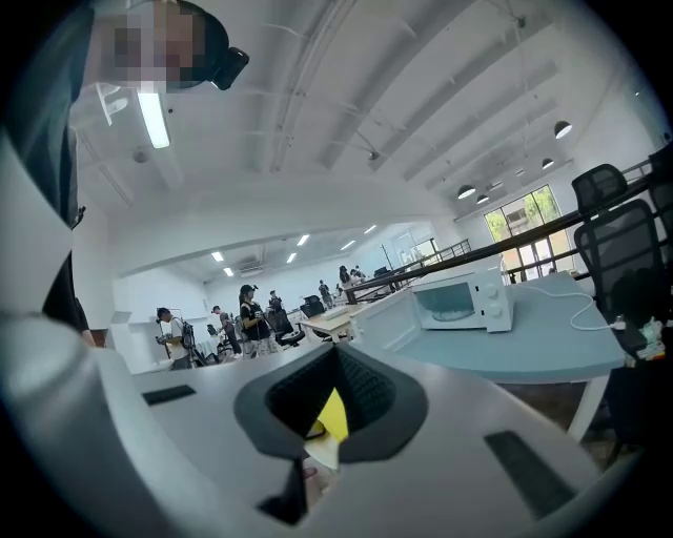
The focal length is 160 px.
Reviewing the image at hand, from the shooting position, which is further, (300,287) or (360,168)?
(300,287)

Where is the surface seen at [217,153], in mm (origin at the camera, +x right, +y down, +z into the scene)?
(-1843, -1728, 1816)

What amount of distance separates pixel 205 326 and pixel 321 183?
581.5cm

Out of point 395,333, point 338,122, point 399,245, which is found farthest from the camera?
point 399,245

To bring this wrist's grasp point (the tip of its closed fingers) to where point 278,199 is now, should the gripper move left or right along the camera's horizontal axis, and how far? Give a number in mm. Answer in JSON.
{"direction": "left", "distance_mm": 1017}

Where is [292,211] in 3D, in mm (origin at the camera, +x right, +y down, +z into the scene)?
(-763, -943, 2655)

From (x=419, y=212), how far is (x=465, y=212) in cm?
241.8

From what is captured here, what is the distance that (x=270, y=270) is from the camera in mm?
5113

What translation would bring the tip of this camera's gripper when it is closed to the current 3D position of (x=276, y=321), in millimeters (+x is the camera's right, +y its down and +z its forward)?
(-1300, 1147, 3115)

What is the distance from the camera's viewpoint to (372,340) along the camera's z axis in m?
0.61

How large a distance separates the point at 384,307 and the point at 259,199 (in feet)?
8.74

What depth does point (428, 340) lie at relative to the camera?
62.9cm

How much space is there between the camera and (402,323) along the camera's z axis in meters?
0.70

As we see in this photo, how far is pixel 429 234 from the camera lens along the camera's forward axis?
15.802 feet

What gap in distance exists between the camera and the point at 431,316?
750 mm

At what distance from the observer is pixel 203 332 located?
13.520ft

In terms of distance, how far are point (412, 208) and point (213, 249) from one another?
16.010 ft

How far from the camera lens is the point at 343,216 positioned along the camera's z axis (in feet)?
10.22

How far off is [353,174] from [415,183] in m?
2.54

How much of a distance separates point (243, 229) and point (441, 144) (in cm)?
504.9

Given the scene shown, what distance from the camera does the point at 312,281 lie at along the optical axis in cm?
508.1

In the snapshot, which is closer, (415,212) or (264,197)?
(264,197)

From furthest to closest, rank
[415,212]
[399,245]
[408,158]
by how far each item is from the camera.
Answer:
[399,245] → [415,212] → [408,158]

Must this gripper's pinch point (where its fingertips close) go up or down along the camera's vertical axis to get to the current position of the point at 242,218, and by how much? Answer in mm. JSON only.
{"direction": "up", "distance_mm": 800}

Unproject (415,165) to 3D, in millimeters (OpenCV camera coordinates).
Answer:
(2319, -2933, 3935)

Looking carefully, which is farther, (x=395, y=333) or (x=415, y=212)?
(x=415, y=212)

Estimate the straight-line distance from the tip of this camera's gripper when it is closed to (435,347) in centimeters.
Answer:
67.7
